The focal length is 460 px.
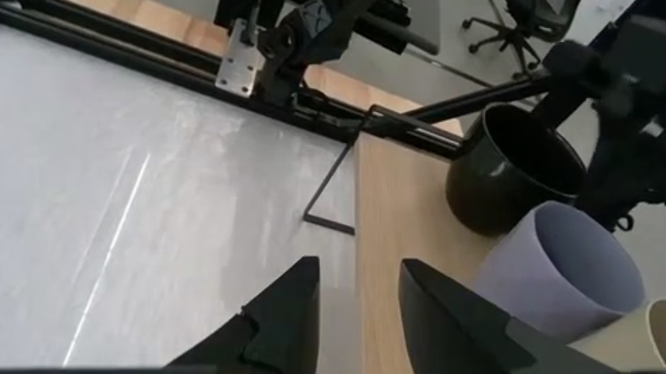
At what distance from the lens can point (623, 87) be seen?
0.29 meters

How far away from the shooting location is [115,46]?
582 mm

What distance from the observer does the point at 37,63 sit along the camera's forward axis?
1.738ft

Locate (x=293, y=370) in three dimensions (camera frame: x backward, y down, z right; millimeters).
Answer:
(-67, 28, -6)

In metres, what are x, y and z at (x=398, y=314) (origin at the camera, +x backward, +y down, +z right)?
(-0.329, 0.093, 0.048)

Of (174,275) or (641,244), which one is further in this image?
(641,244)

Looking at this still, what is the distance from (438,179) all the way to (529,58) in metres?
3.54

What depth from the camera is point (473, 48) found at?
341.9 cm

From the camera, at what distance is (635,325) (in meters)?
0.23

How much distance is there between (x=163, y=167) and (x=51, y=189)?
0.12 m

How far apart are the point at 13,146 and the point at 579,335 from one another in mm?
525

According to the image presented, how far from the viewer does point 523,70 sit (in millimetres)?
3487

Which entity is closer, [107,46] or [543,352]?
[543,352]

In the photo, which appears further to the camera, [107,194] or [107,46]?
[107,46]

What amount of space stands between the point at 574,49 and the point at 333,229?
318 mm

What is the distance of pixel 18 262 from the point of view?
0.38 metres

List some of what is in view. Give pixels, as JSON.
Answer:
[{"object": "lavender mug", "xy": [564, 278]}]

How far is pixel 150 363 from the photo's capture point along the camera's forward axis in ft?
1.23
